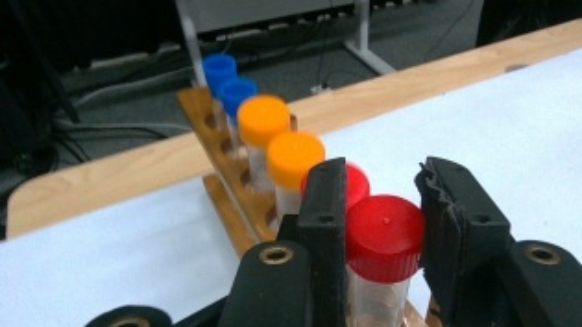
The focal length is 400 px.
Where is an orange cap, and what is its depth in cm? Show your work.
Position in the image: (296, 150)
Edges: (271, 179), (310, 135)
Size in pixels = sqrt((310 - 271)^2 + (179 - 135)^2) = 59 px
Physical size: about 2.1 cm
Distance from the camera = focal length * physical size / size in pixels = 400 * 2.1 / 59 = 14.2 cm
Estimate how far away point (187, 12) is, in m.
1.425
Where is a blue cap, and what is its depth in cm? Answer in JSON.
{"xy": [218, 63], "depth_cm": 20.5}
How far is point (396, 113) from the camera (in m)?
0.392
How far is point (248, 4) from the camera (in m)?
1.559
